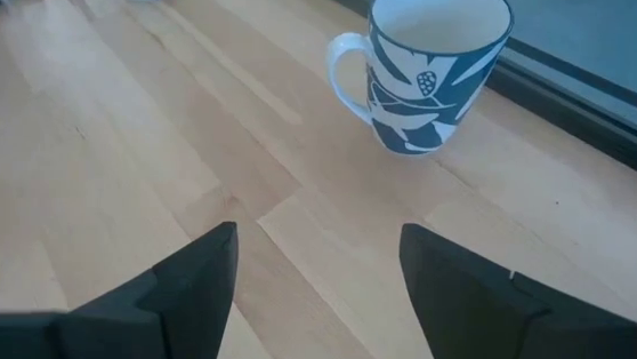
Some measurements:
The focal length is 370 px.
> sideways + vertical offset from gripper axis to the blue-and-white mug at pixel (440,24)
Right by 10.1cm / up by 7.0cm.
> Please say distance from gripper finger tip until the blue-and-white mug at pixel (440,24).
Approximately 23.2cm.
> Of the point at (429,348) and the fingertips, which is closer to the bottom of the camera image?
The point at (429,348).
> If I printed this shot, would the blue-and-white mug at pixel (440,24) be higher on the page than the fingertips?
Yes.
